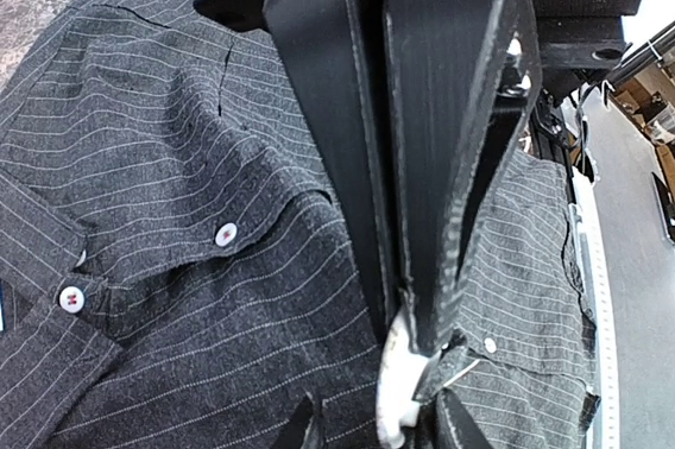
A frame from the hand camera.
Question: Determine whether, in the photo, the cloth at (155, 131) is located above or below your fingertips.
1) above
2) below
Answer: 1) above

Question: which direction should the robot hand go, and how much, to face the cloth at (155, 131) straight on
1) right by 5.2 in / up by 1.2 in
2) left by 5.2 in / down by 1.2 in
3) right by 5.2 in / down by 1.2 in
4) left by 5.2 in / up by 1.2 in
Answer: 4) left by 5.2 in / up by 1.2 in

